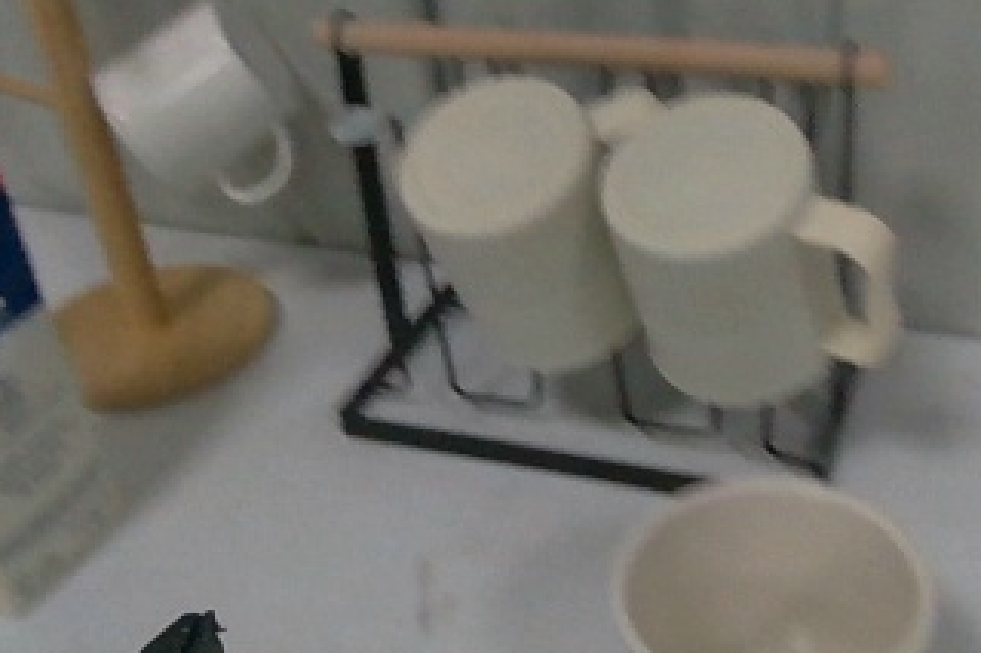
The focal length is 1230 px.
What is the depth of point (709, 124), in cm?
42.8
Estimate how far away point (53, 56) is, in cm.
53.0
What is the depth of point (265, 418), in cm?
59.5
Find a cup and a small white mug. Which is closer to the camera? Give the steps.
Cup: pixel (774, 605), depth ~ 43.2 cm
Small white mug: pixel (188, 108), depth ~ 54.9 cm
Depths: 43.2 < 54.9
Closer to the camera: cup
